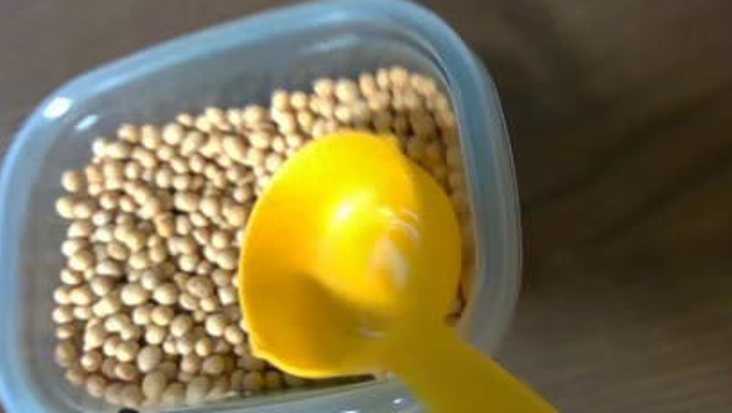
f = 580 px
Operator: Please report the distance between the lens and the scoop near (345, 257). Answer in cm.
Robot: Estimated at 17.5 cm.
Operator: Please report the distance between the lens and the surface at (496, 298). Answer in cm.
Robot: Estimated at 13.5 cm.
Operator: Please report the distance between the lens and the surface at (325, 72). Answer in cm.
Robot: Estimated at 18.7 cm.
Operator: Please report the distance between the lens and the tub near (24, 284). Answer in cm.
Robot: Estimated at 19.2 cm.
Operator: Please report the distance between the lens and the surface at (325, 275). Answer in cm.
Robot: Estimated at 17.7 cm.
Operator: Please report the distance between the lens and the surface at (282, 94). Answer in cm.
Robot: Estimated at 19.5 cm.
